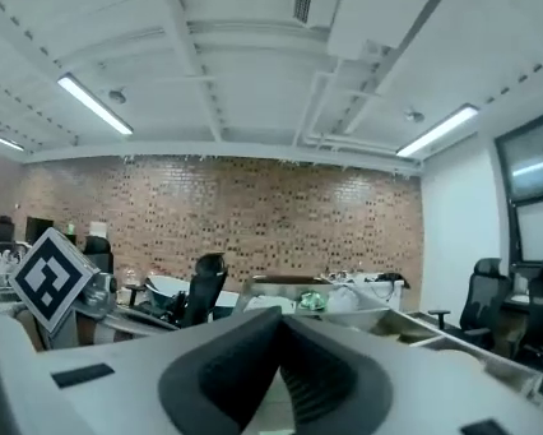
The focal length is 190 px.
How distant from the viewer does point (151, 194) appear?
276.7 cm

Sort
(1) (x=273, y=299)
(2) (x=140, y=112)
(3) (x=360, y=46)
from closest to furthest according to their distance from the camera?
(1) (x=273, y=299), (3) (x=360, y=46), (2) (x=140, y=112)

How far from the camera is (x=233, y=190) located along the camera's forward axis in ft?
8.938

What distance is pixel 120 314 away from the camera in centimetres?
16.4

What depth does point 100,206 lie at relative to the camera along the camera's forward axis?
9.039ft

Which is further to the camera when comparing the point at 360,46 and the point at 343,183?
the point at 343,183

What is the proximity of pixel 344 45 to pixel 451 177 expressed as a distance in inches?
93.08

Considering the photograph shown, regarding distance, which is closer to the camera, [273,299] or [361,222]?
[273,299]

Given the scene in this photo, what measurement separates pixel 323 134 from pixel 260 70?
1036mm

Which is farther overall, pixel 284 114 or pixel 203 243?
pixel 203 243

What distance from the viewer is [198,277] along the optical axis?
1329mm

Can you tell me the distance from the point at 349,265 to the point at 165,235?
2.744m

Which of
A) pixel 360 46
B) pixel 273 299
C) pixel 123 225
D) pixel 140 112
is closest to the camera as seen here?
pixel 273 299

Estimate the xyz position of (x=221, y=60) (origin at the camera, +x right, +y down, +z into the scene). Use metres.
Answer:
(-0.482, -1.467, 1.464)

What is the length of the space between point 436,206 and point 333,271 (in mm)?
1844

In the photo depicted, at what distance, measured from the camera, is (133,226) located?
8.899 feet

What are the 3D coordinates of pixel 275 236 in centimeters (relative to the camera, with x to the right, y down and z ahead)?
(6.1, 26.4, 261.9)

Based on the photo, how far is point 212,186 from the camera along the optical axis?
2.745 m

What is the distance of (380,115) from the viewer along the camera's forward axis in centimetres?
194.2

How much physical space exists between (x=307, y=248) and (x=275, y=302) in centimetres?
210.2

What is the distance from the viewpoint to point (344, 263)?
8.338ft

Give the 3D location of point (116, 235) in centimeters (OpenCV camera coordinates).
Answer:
(-257.4, 30.4, 269.5)

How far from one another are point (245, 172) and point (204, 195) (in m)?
0.691
